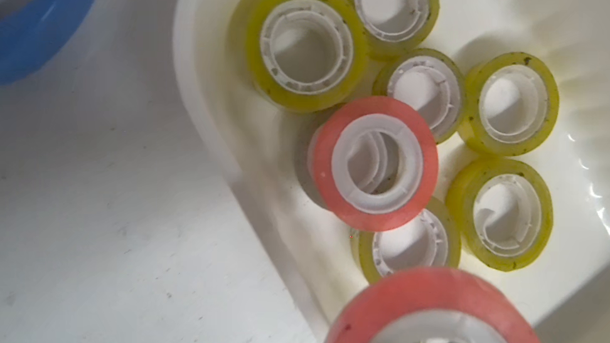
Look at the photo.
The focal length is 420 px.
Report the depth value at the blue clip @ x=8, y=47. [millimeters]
163 mm
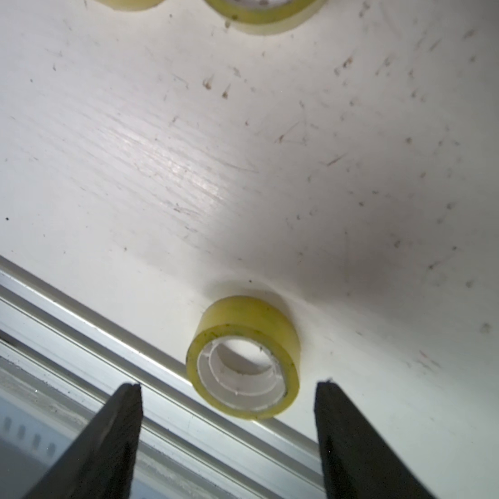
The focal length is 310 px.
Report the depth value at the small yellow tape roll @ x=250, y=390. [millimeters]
130 mm
